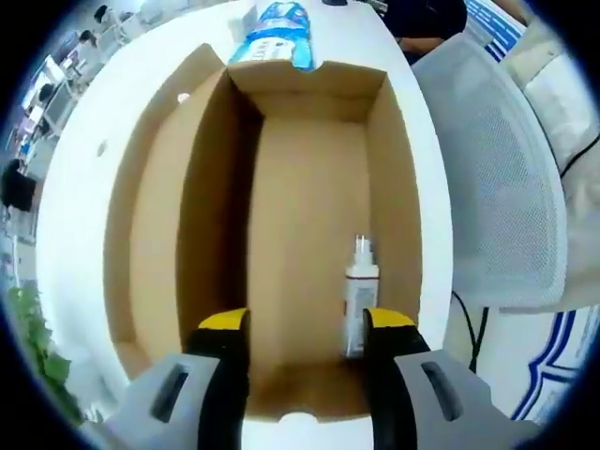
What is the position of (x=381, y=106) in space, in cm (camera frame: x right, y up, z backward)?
(7.3, 11.5, -16.1)

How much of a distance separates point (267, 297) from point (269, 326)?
0.031 metres

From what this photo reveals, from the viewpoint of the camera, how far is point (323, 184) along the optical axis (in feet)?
0.674

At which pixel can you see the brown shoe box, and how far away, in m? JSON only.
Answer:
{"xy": [309, 187], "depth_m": 0.204}

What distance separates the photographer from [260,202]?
198 millimetres

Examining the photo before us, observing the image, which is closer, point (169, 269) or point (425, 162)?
point (169, 269)

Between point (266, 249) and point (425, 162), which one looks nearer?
point (266, 249)

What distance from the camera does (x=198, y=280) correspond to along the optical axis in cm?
12.5

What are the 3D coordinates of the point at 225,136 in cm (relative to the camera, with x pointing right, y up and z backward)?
(-7.6, 8.0, -15.9)

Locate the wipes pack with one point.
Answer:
(277, 23)

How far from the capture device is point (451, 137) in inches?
9.41

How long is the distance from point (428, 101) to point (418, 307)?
0.353 m

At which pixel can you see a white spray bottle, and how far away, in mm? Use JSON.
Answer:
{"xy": [359, 292], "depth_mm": 161}

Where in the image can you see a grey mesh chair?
[497,187]

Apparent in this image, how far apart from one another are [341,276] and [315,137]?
0.156m

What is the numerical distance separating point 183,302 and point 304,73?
0.211 meters

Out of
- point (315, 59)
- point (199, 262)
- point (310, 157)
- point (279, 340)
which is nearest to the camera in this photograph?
point (199, 262)

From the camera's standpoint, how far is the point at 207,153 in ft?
0.441

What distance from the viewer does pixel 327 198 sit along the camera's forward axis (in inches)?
7.99

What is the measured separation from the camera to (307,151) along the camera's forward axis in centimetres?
21.1

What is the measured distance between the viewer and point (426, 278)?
0.643ft
